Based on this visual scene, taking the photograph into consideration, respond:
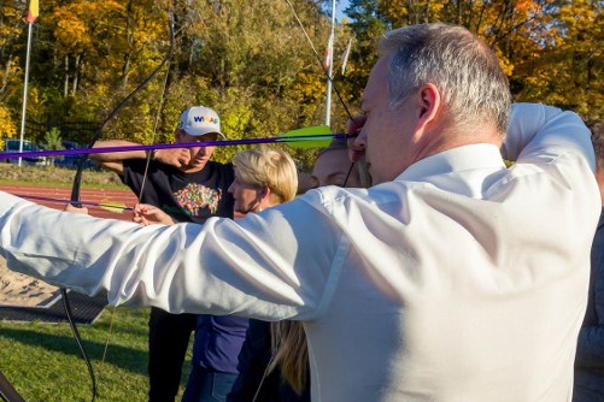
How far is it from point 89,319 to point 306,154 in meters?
7.71

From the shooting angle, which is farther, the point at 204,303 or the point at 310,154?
the point at 310,154

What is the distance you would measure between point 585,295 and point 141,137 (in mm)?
9730

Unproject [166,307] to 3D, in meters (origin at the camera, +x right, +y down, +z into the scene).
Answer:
(-0.21, 0.16, 1.10)

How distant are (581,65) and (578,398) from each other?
83.1ft

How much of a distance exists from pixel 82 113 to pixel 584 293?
86.8ft

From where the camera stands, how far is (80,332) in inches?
230

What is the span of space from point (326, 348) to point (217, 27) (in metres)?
10.0

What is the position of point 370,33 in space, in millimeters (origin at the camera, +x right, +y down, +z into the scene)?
(2320, -5680, 24073)

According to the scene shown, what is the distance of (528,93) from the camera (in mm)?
27028

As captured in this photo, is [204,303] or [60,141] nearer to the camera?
[204,303]

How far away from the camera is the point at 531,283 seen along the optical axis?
1.16 meters

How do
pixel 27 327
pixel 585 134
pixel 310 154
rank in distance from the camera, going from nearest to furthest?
pixel 585 134
pixel 27 327
pixel 310 154

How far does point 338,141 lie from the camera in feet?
7.94

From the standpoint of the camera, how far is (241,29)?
43.7ft

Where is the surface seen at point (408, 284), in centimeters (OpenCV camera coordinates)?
(15, 12, 106)

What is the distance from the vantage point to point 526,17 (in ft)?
87.9

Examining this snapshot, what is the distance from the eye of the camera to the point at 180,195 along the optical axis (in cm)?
428

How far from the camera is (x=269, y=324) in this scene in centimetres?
224

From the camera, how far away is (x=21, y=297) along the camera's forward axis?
696 centimetres

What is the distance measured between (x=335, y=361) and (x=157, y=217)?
2.90 meters

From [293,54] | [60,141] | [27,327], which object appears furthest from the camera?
[60,141]

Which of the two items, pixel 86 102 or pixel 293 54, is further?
pixel 86 102
